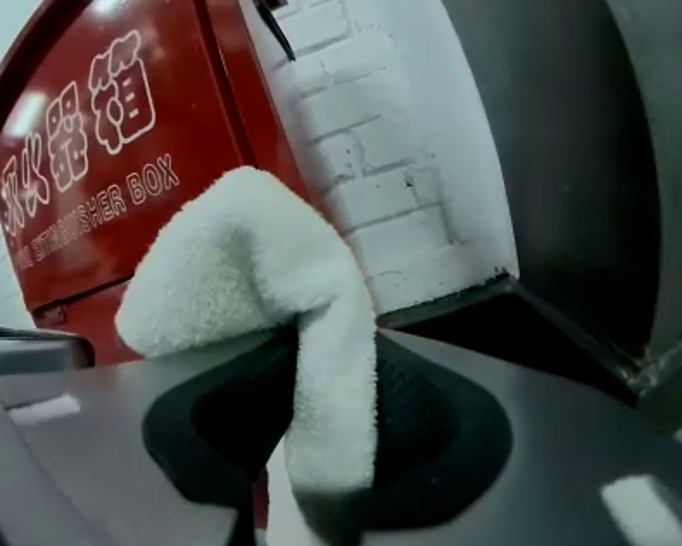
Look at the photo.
<question>Please tell me the depth of point (410,173) as seen from the camera. Answer in cm.</question>
<answer>31.3 centimeters</answer>
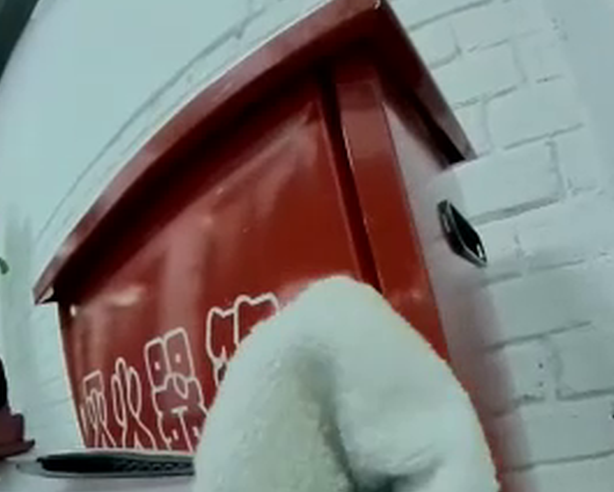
<question>Please tell me the depth of point (332,203) as seen from the camera. Answer in cm.</question>
<answer>13.4 centimeters</answer>
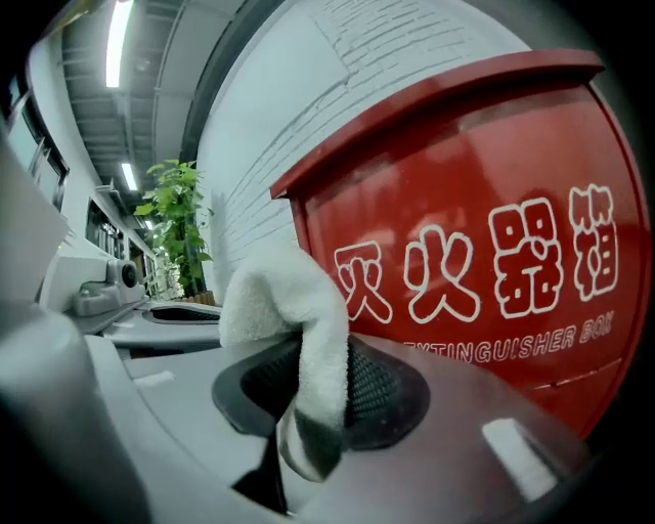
<question>Please tell me the depth of point (274,117) as seen from the camera. Answer in cm.</question>
<answer>53.6 centimeters</answer>
